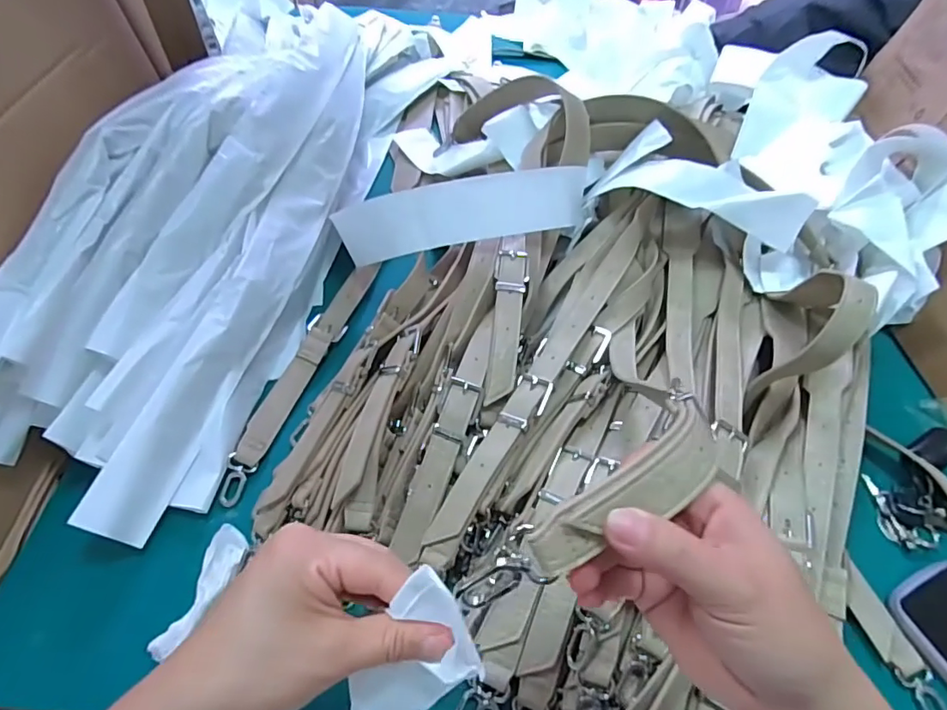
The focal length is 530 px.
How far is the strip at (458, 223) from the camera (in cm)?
53.0
